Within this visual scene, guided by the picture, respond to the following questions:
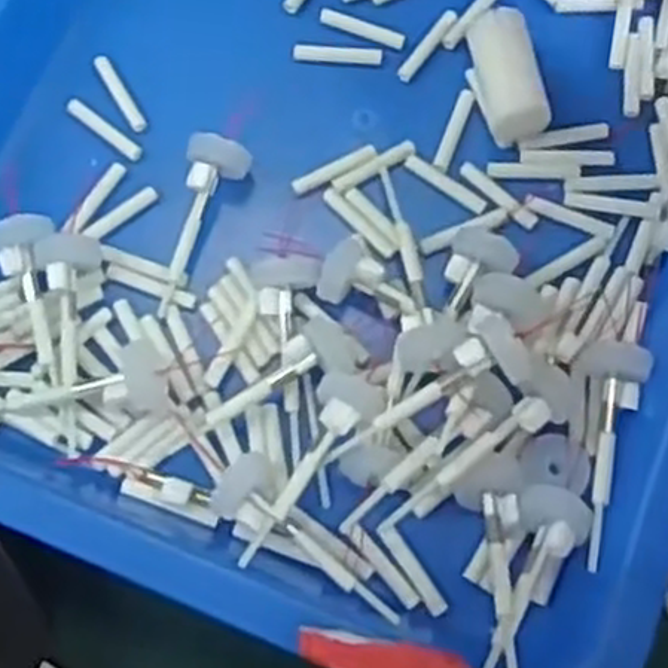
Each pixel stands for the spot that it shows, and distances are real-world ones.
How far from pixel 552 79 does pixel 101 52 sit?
6.14 inches

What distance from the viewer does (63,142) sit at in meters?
0.358

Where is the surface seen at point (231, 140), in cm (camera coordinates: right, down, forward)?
(-3.3, -6.3, 34.8)

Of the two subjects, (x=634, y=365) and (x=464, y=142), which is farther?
(x=464, y=142)

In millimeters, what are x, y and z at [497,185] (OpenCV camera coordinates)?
(54, -50, 357)

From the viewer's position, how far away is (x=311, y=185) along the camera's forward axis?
1.167 feet

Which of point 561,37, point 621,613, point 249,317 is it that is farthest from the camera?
point 561,37

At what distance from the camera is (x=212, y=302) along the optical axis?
1.128 ft

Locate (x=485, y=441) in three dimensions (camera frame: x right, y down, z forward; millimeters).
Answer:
(44, 31, 317)

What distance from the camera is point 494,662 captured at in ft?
0.951

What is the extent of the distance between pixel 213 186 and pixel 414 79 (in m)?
0.080

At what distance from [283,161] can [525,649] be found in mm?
170

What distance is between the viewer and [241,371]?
33.4 cm

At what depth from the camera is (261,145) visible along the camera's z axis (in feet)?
1.182

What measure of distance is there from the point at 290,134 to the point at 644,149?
118 millimetres

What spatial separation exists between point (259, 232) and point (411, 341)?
65 millimetres

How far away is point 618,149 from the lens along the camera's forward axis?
1.182 ft

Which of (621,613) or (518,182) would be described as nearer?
(621,613)

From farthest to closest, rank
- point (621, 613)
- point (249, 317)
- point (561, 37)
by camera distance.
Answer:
1. point (561, 37)
2. point (249, 317)
3. point (621, 613)

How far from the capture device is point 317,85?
1.212 feet

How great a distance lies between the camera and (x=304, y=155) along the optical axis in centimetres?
36.1

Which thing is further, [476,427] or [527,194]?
[527,194]

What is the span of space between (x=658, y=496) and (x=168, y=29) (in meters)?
0.224
